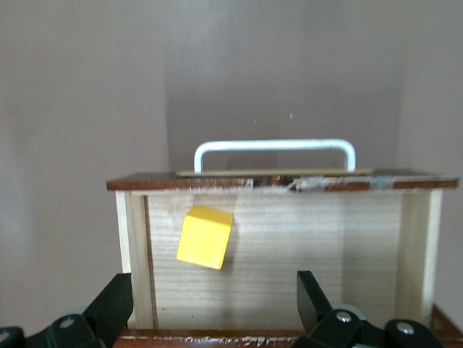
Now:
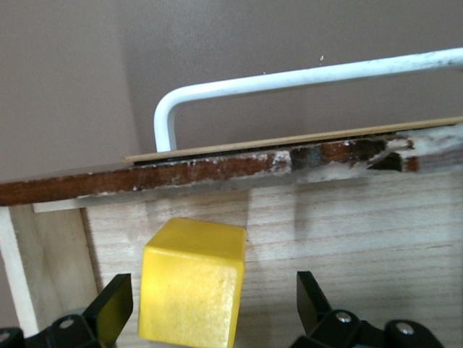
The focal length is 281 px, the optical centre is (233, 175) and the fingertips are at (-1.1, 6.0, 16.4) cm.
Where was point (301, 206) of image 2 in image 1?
[263, 205]
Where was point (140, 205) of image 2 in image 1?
[177, 196]
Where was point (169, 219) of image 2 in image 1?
[193, 205]
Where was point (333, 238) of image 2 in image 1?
[278, 223]
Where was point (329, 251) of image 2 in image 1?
[276, 230]
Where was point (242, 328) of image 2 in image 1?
[226, 269]
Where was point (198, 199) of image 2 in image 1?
[210, 196]
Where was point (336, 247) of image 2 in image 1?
[279, 229]
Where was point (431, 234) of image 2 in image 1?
[328, 226]
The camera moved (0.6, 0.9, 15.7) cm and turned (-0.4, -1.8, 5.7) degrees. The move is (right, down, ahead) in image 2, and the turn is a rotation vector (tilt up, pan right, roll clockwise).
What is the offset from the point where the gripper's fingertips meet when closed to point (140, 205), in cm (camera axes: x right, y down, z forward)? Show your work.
In image 1: (177, 196)
Lens distortion: small
Without the rotation = (177, 196) rotated by (0.4, 1.8, -5.7) degrees = (188, 199)
Parallax in x = 188 − 140 = 48 px
Pixels from centre = 188 − 233 = -45 px
Depth = (focal length × move right − pixels from centre × move ahead) ÷ parallax = (281 × 0.6 − (-45) × 15.7) ÷ 48 = (168.6 − (-706.5)) ÷ 48 = 875.1 ÷ 48 = 18.2 cm
Right of the camera = (x − centre x) × depth ÷ focal length = (140 − 233) × 18.2 ÷ 281 = -6.0 cm
Down from the camera = (y − centre y) × depth ÷ focal length = (205 − 175) × 18.2 ÷ 281 = 1.9 cm
From the fingertips = (right, down, depth) − fingertips = (-6.0, 1.9, 18.2) − (-1.1, 6.0, 16.4) = (-4.9, -4.1, 1.8) cm
Between the fingers? no
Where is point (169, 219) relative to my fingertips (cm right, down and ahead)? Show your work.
In image 1: (193, 205)
Lens distortion: small
Without the rotation = (193, 205) rotated by (0.4, 1.8, -5.7) degrees = (205, 206)
Parallax in x = 205 − 169 = 36 px
Pixels from centre = 205 − 233 = -28 px
Depth = (focal length × move right − pixels from centre × move ahead) ÷ parallax = (281 × 0.6 − (-28) × 15.7) ÷ 36 = (168.6 − (-439.6)) ÷ 36 = 608.2 ÷ 36 = 16.9 cm
Right of the camera = (x − centre x) × depth ÷ focal length = (169 − 233) × 16.9 ÷ 281 = -3.8 cm
Down from the camera = (y − centre y) × depth ÷ focal length = (219 − 175) × 16.9 ÷ 281 = 2.6 cm
From the fingertips = (right, down, depth) − fingertips = (-3.8, 2.6, 16.9) − (-1.1, 6.0, 16.4) = (-2.7, -3.4, 0.5) cm
Between the fingers? no
